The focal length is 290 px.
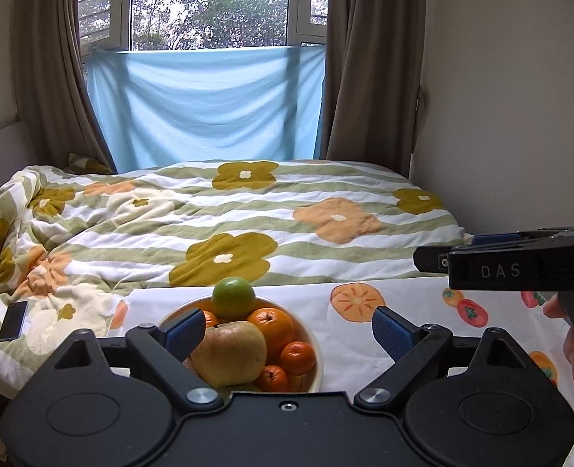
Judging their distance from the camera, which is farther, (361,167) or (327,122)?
(327,122)

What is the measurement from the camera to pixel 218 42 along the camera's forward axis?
1.279 m

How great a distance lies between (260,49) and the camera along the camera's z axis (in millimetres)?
1316

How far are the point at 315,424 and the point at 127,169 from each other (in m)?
1.767

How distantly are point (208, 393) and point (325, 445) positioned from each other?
3.0 centimetres

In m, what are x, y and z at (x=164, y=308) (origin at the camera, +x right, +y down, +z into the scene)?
(-0.173, 0.105, 0.382)

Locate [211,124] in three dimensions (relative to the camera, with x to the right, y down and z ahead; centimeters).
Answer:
(-40.6, -58.9, 148.0)

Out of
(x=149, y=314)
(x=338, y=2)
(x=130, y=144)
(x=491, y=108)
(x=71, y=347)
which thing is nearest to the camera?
(x=71, y=347)

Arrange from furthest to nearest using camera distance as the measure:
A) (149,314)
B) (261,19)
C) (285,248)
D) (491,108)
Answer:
1. (261,19)
2. (491,108)
3. (285,248)
4. (149,314)

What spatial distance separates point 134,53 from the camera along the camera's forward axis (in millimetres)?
1182

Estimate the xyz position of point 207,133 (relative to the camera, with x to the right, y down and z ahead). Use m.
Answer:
(-0.433, -0.548, 1.498)

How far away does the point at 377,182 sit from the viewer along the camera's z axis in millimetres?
1231

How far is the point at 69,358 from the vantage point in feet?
0.229

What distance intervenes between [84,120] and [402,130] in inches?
67.85

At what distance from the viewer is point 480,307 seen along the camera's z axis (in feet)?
1.313

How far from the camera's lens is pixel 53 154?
1.244 meters

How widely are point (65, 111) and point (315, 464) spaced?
70.61 inches

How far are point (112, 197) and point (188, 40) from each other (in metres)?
0.926

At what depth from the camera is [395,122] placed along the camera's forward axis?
145.2 cm

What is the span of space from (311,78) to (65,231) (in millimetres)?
1384

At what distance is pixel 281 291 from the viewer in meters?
0.431

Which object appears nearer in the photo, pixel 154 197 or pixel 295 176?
pixel 154 197

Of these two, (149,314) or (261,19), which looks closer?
(149,314)
